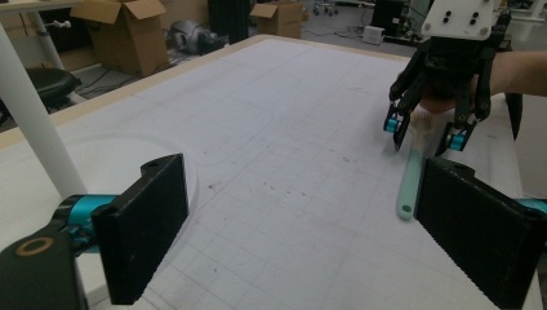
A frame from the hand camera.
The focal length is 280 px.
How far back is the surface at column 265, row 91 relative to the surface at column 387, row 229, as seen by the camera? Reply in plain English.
by 214 mm

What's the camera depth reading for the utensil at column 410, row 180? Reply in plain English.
It's about 281 mm away.

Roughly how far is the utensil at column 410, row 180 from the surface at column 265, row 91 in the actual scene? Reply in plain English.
259 mm

